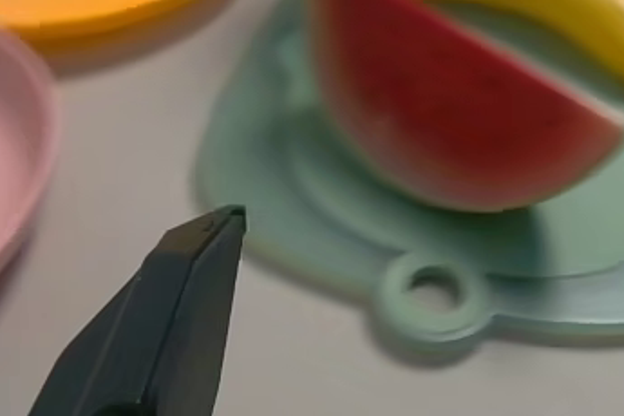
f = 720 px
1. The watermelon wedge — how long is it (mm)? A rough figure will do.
around 99 millimetres
